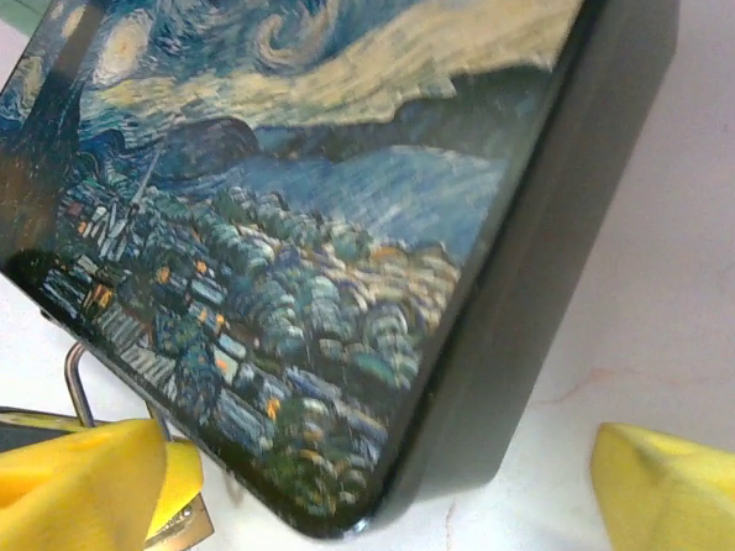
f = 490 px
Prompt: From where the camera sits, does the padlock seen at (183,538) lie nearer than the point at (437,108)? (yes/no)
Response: No.

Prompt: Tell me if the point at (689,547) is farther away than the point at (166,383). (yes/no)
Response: No.

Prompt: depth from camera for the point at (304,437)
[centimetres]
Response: 8.6

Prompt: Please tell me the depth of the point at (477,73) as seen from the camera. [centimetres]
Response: 9.2

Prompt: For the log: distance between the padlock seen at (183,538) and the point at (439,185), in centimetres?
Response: 14.9

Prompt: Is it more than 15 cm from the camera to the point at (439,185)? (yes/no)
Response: No.

